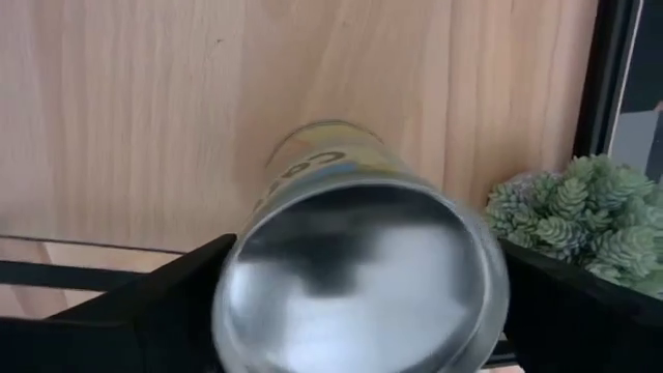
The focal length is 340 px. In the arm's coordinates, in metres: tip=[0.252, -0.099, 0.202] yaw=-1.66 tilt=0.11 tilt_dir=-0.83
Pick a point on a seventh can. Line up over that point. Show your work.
Seventh can: at (357, 274)
Where the gripper would land: (361, 245)
Offset right in the picture ≈ -0.004 m
Offset up in the picture ≈ 0.003 m
Picture right, in the arm's axes = (cos(yaw), sin(yaw)) = (cos(-1.66), sin(-1.66)) = (-0.089, -0.996)
Picture up, in the arm's axes = (-sin(yaw), cos(yaw)) = (0.996, -0.089)
Move = offset right · picture right + offset up · picture up = -0.004 · (-0.089, -0.996) + 0.003 · (0.996, -0.089) = (0.003, 0.004) m
Target = tip + move = (0.252, -0.099) + (0.003, 0.004) = (0.255, -0.095) m
Length of the move = √(0.003² + 0.004²) = 0.005 m
Already lined up (within 0.02 m)? 0.005 < 0.02, so yes
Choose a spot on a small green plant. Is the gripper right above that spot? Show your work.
Small green plant: at (565, 211)
Where the gripper would land: (361, 245)
Offset right in the picture ≈ 0.173 m
Offset up in the picture ≈ -0.037 m (measured in the arm's xy plane; from this camera angle, the point appears above the landing spot)
Picture right, in the arm's axes = (cos(yaw), sin(yaw)) = (cos(-1.66), sin(-1.66)) = (-0.089, -0.996)
Picture up, in the arm's axes = (-sin(yaw), cos(yaw)) = (0.996, -0.089)
Move = offset right · picture right + offset up · picture up = 0.173 · (-0.089, -0.996) + (-0.037) · (0.996, -0.089) = (-0.052, -0.169) m
Target = tip + move = (0.252, -0.099) + (-0.052, -0.169) = (0.200, -0.268) m
Length of the move = √((-0.052)² + (-0.169)²) = 0.177 m
Lined up (within 0.02 m)? 0.177 ≥ 0.02, so no
